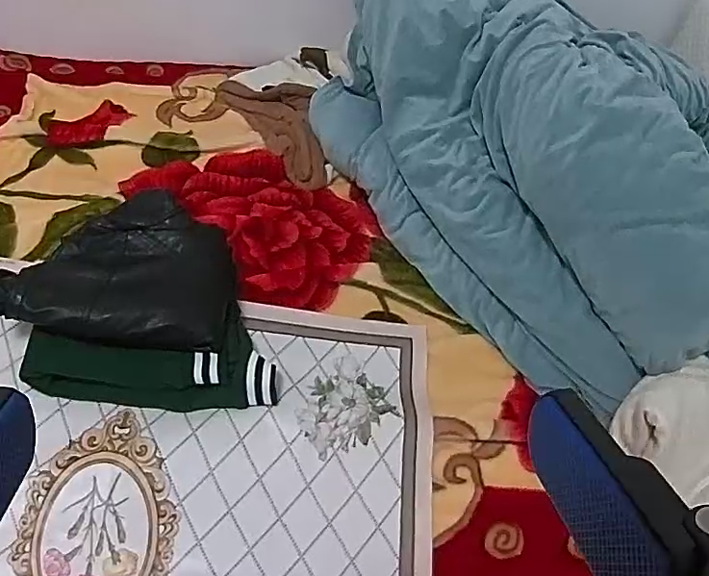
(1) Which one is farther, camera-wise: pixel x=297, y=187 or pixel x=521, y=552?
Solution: pixel x=297, y=187
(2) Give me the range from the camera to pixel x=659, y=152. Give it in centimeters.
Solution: 89.4
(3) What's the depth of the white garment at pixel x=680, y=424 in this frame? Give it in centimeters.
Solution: 86.3
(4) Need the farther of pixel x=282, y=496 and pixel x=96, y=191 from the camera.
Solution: pixel x=96, y=191
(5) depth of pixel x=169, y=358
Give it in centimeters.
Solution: 90.0
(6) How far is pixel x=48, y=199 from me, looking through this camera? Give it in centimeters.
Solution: 110.3
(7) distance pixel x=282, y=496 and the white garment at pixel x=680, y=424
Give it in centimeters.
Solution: 65.5
